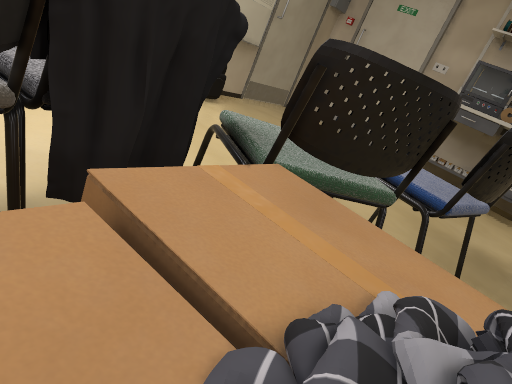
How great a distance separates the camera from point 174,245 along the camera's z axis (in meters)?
0.370

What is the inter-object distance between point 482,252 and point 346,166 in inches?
86.82

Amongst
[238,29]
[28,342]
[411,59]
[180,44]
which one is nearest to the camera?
[28,342]

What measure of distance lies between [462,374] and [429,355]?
0.81 inches

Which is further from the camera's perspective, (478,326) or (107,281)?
(478,326)

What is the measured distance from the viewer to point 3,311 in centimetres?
23.9

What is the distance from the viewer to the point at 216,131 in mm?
1125

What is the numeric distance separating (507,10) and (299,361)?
493.4 cm

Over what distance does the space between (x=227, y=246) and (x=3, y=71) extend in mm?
732

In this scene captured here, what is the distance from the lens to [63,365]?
0.223 metres

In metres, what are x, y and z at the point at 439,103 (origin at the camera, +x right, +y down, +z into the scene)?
(0.425, -0.205, 0.889)

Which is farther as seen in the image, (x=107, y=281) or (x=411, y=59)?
(x=411, y=59)

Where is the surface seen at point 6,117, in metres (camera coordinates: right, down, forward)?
(-0.472, -0.141, 0.727)

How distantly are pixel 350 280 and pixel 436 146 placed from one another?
692 mm

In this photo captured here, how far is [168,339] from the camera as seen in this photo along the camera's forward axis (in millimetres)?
270

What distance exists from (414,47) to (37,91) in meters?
4.614

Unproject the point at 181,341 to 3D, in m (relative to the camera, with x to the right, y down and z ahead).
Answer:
(-0.053, 0.106, 0.272)

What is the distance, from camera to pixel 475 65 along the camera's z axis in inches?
164.59

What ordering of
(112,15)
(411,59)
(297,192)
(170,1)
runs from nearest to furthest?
(297,192) < (112,15) < (170,1) < (411,59)

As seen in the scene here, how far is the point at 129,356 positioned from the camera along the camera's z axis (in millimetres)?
245

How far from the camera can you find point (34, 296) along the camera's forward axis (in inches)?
10.17

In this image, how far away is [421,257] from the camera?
601mm

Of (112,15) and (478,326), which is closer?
(478,326)
